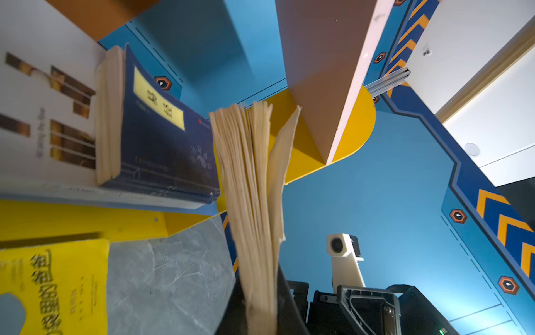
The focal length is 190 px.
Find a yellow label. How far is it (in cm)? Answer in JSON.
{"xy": [143, 90], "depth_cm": 20.9}
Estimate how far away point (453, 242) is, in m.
0.606
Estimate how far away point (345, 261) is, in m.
0.282
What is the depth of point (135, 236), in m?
0.352
